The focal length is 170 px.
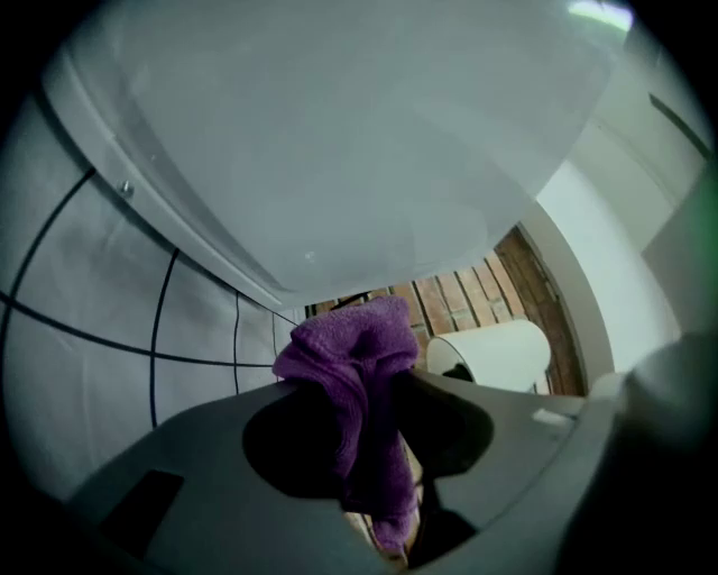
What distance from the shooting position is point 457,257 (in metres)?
0.162

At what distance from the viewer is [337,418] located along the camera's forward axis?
7.6 centimetres

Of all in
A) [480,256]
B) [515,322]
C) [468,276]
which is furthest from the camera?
[468,276]

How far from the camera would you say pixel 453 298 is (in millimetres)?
376

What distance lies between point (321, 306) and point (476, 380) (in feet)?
1.035

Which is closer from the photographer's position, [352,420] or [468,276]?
[352,420]

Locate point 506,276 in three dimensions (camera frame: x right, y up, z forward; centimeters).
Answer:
(40.9, 2.7, 39.4)

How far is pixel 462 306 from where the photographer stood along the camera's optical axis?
366 mm

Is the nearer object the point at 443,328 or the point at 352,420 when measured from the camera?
the point at 352,420

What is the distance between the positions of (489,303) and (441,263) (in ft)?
1.038

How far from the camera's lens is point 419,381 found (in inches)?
2.89

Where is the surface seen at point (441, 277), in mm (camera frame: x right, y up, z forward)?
(198, 21, 398)

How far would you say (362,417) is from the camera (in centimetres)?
7.9

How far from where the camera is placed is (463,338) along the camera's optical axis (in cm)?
20.6

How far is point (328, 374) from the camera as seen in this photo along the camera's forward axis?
0.251 ft

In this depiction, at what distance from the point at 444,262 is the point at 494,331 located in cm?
14.8

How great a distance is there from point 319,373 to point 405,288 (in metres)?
0.339

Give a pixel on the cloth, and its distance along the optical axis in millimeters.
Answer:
(356, 381), 80 millimeters
